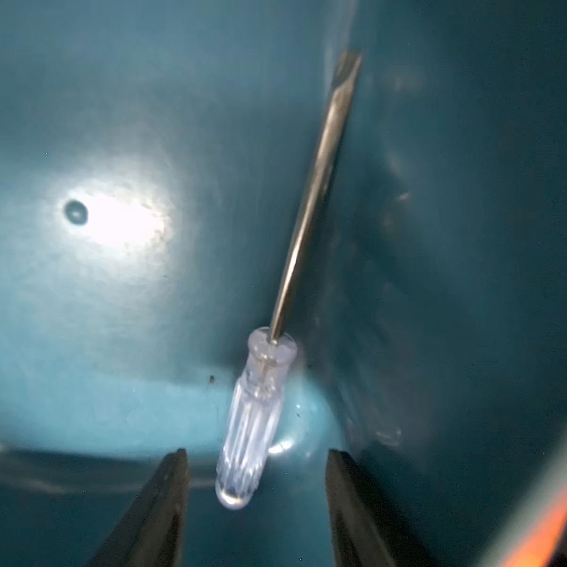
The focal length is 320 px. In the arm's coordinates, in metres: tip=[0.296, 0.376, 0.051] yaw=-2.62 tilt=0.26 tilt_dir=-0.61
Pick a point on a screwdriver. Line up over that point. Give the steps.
Screwdriver: pixel (255, 416)
Going straight down, the gripper lands at: (266, 434)
Offset right in the image ≈ -0.004 m
Offset up in the image ≈ 0.007 m
Image right, in the arm's axes = (cos(yaw), sin(yaw)) = (cos(-2.62), sin(-2.62)) = (-0.867, -0.498)
Image up, in the arm's axes = (-sin(yaw), cos(yaw)) = (0.498, -0.867)
Move = offset right * image right + offset up * image up = -0.004 * (-0.867, -0.498) + 0.007 * (0.498, -0.867) = (0.007, -0.004) m
Goal = tip + move = (0.296, 0.376) + (0.007, -0.004) = (0.303, 0.372) m
Length of the move = sqrt(0.007^2 + (-0.004)^2) = 0.008 m
Lined up before moving (within 0.02 m)? 0.008 < 0.02, so yes
